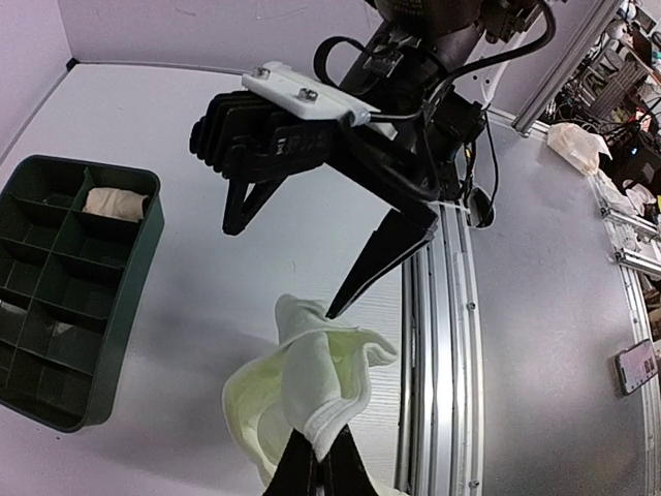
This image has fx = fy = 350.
What's the range from the camera to the point at (223, 355)?
[A] 10.1 cm
[B] 74.7 cm
[C] 19.7 cm
[D] 38.3 cm
Answer:
[D] 38.3 cm
Could you estimate how far the point at (239, 157) is from the camera?
[A] 6.2 cm
[B] 10.9 cm
Answer:
[B] 10.9 cm
Is the point at (441, 408) at less than 20 cm from the camera?
[A] Yes
[B] No
Answer:
[B] No
Let me know the depth of the point at (564, 222).
[A] 149.1 cm
[B] 93.8 cm
[C] 59.0 cm
Answer:
[C] 59.0 cm
How much further away from here is the point at (203, 382) than the point at (428, 42)?
[A] 49.5 cm
[B] 31.9 cm
[C] 20.6 cm
Answer:
[C] 20.6 cm
From the camera's point of view, is the point at (395, 186) more than 30 cm away?
[A] No
[B] Yes
Answer:
[A] No
